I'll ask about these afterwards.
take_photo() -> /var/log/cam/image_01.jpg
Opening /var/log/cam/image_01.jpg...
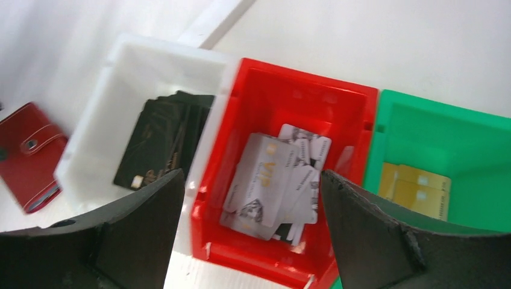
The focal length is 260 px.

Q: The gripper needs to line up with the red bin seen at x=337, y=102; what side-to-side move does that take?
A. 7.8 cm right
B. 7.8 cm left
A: A
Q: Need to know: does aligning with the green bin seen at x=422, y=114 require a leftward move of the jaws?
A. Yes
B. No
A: B
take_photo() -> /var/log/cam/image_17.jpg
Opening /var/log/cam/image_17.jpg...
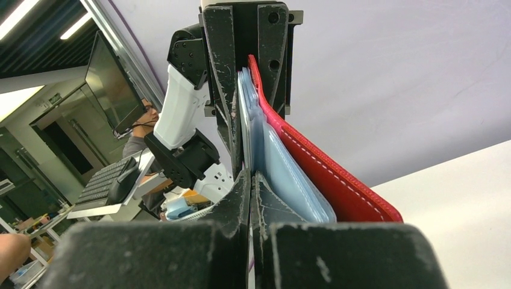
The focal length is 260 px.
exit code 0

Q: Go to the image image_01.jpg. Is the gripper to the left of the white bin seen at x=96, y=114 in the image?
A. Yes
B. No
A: B
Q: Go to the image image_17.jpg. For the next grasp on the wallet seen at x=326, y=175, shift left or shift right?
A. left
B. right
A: B
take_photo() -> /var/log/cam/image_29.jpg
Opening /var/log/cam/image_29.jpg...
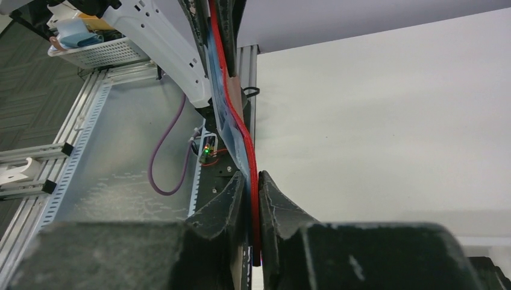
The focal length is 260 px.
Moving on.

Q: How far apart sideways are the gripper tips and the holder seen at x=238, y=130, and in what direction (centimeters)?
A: 0.7 cm left
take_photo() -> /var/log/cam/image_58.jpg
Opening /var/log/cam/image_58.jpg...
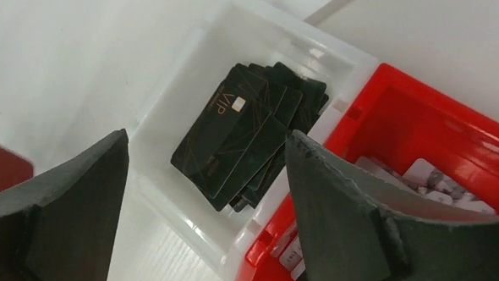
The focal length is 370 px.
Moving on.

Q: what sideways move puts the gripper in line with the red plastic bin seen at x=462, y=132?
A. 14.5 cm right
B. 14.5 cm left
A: A
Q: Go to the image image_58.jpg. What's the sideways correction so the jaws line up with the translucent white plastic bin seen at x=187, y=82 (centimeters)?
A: 1.5 cm left
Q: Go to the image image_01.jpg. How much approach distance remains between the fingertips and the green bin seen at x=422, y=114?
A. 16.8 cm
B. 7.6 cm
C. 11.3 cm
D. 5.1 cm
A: B
